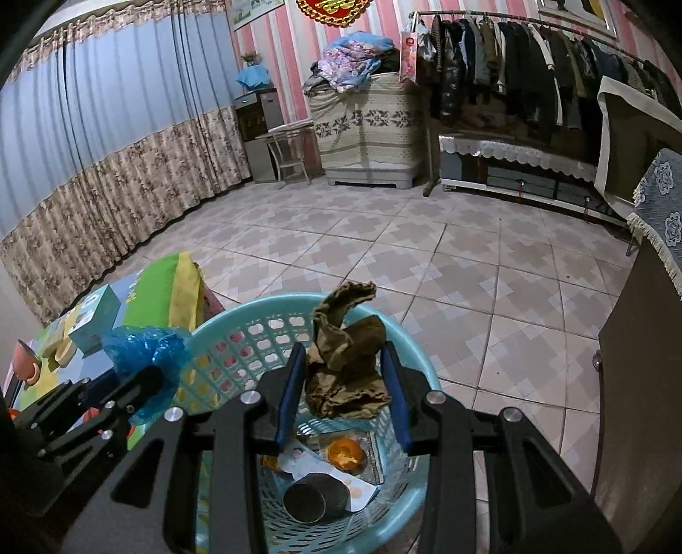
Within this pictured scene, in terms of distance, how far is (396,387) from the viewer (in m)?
0.085

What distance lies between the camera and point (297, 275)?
46.47 inches

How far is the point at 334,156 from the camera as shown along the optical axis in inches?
75.65

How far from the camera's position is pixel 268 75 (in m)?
2.083

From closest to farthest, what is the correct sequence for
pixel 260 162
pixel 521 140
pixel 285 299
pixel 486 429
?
pixel 486 429
pixel 285 299
pixel 521 140
pixel 260 162

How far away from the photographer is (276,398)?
0.249 feet

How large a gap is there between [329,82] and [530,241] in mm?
1643

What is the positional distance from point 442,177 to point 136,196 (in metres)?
2.664

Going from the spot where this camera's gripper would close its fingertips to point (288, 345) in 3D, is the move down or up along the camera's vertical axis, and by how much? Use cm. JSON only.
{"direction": "down", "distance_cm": 4.0}

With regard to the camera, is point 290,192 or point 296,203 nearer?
point 296,203

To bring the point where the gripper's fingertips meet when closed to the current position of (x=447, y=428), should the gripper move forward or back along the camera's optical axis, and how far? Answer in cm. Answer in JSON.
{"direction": "back", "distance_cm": 7.1}

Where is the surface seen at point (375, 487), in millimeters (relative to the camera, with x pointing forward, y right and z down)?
(271, 45, 281)

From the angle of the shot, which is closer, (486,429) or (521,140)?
(486,429)

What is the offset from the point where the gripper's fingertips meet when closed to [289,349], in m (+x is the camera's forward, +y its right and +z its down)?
(0.169, -0.063, 0.046)

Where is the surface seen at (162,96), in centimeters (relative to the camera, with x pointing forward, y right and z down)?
(162.5, -175.4, -178.6)

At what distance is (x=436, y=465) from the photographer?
48mm

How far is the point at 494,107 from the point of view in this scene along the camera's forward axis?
4.531ft

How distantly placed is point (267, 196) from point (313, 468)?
7.480ft

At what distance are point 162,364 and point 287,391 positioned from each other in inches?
4.52

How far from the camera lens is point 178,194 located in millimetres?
2212

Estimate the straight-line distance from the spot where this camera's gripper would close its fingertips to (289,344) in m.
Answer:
0.179

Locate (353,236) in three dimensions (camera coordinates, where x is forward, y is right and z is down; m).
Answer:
(1.377, 0.062, -0.228)

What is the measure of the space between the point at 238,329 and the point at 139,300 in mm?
245

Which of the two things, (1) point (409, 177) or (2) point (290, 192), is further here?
(2) point (290, 192)

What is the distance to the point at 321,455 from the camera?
32.7cm

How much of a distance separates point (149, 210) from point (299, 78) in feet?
6.451

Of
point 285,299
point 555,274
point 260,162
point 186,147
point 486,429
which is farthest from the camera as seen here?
point 260,162
